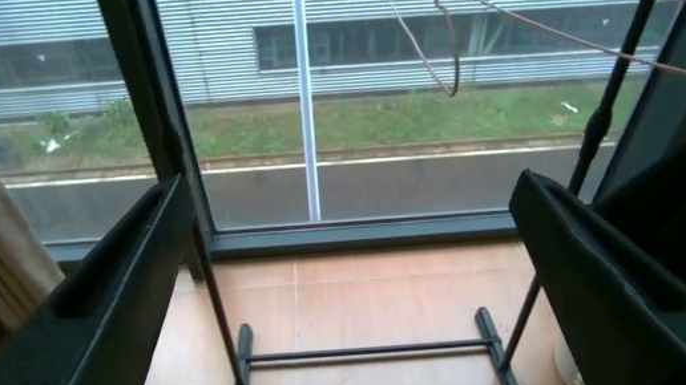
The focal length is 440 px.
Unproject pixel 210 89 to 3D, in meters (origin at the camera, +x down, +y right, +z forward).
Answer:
(-0.291, -0.376, 1.219)

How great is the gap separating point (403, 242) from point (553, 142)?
1.951 ft

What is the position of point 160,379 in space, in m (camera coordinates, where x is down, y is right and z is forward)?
(0.538, -0.528, 1.208)

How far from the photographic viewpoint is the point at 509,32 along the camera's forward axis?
1.218 meters

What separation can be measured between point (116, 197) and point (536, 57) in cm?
136.6

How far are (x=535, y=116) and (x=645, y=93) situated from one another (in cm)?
35.6

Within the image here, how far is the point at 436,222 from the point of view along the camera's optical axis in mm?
1575

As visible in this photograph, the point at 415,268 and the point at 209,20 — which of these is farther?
the point at 415,268

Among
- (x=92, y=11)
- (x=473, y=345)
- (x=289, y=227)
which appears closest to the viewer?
(x=92, y=11)

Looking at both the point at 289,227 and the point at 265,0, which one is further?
the point at 289,227

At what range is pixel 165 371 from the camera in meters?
1.226

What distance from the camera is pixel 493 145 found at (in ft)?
4.735

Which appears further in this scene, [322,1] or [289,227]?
[289,227]

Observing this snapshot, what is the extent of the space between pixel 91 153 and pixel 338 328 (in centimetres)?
93.0

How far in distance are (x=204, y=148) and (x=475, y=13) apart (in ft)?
2.826

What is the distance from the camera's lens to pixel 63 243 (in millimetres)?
1486

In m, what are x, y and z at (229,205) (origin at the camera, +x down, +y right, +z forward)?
(0.043, -0.393, 1.476)

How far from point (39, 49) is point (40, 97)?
0.142 m

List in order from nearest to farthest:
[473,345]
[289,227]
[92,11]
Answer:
[92,11] → [473,345] → [289,227]

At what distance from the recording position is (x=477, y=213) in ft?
5.275

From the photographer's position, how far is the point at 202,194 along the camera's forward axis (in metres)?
1.391

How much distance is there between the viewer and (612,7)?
3.976 ft

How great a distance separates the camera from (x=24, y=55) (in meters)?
1.104
